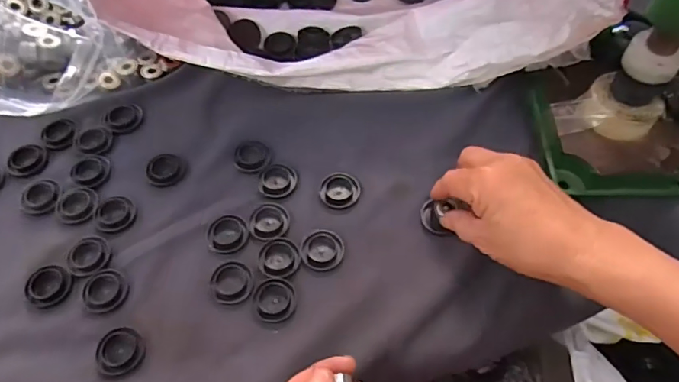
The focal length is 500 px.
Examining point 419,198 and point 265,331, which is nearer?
point 265,331

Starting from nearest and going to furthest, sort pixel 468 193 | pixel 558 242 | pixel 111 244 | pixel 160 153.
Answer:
pixel 558 242, pixel 468 193, pixel 111 244, pixel 160 153

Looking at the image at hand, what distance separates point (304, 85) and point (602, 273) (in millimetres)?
299

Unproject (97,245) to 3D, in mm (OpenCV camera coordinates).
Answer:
(-195, 44, 401)

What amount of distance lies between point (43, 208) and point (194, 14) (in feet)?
0.731

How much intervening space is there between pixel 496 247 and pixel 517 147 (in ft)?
0.467

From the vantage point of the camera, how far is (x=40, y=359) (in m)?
0.357

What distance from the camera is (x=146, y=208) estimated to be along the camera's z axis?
419 millimetres

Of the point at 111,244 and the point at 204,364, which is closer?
the point at 204,364

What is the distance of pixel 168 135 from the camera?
46.1 centimetres

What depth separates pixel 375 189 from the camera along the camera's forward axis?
1.404ft

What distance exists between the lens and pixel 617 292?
29.2cm

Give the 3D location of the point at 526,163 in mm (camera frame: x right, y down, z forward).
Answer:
(126, -18, 336)

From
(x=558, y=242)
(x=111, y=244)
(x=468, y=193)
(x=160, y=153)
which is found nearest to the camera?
(x=558, y=242)

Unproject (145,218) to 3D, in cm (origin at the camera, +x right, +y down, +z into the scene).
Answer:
(-16.1, 2.3, 41.4)

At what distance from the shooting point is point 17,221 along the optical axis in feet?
1.363

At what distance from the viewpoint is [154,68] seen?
504mm

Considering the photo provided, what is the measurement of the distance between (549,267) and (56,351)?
1.130 ft

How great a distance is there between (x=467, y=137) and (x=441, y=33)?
110mm

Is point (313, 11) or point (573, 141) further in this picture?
point (313, 11)

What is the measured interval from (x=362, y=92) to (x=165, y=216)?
0.711ft

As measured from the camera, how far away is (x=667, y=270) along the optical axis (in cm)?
29.1

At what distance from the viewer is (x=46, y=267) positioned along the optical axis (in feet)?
1.280
